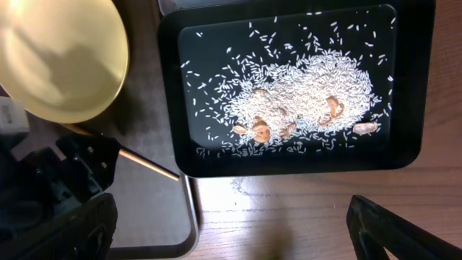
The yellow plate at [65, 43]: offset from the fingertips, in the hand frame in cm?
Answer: left 21.0 cm; up 4.7 cm; forward 24.0 cm
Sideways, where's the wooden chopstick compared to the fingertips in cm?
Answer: left 21.8 cm
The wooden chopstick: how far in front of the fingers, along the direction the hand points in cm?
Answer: 22.1 cm
